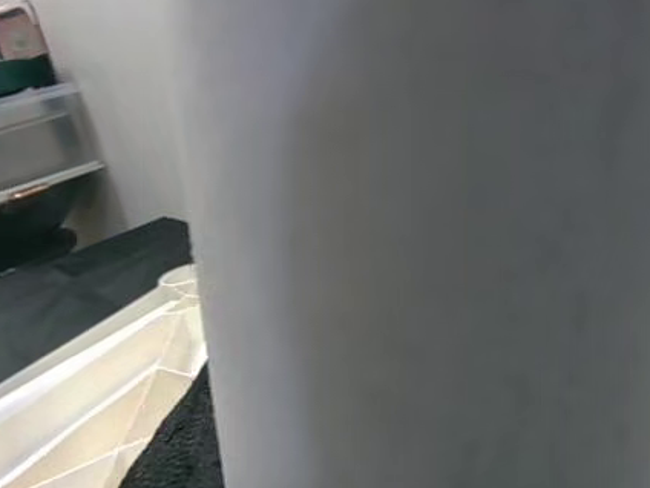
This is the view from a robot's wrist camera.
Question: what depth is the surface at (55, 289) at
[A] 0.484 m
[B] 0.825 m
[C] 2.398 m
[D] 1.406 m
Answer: B

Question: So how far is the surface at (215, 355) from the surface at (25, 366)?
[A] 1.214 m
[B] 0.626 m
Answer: B

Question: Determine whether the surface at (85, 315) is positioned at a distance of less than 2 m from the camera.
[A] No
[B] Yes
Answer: B

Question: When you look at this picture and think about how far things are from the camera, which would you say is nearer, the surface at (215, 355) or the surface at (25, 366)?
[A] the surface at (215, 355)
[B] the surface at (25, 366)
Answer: A

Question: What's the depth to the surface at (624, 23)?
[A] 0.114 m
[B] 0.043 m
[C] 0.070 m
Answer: B

